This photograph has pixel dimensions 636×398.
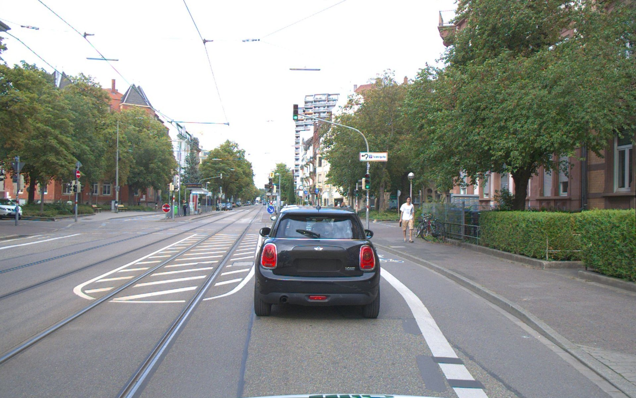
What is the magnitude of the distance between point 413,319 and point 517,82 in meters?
8.21

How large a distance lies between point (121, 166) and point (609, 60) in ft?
201

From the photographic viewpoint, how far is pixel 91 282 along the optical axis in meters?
10.3

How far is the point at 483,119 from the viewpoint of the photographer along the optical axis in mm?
14632

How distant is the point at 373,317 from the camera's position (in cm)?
700

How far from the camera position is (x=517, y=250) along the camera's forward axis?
13.9 m

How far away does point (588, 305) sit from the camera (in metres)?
7.94

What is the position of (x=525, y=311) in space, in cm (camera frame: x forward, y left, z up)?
(753, -285, -155)

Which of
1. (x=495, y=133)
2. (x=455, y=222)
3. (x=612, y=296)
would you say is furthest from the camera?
(x=455, y=222)

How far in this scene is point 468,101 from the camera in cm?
1377

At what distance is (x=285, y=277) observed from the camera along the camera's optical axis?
21.6 feet

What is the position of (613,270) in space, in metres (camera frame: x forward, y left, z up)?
(9.53, -5.18, -1.26)

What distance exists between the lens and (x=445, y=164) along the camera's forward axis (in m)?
15.9

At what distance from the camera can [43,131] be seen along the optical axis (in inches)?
1844

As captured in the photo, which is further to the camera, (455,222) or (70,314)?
(455,222)

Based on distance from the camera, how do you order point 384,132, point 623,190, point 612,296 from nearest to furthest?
1. point 612,296
2. point 623,190
3. point 384,132

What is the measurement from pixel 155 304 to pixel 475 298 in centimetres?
521

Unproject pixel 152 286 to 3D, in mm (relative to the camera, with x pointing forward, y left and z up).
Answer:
(10017, 3193, -1618)

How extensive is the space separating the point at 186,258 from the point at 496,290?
884 cm

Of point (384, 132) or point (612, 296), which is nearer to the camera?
point (612, 296)

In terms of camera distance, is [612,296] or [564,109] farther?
[564,109]

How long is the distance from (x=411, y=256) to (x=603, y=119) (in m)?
5.98

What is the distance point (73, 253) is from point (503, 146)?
41.3 ft
